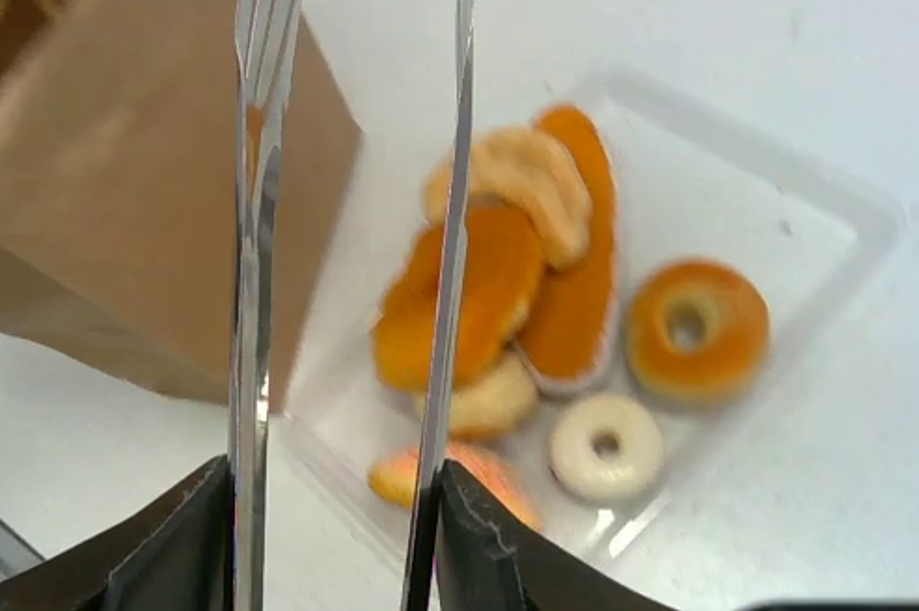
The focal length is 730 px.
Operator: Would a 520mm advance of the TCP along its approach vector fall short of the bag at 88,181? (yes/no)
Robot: no
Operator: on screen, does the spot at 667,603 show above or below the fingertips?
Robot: below
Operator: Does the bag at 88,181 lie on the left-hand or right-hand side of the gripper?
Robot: left
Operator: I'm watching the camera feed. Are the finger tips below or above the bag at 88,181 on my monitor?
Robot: below
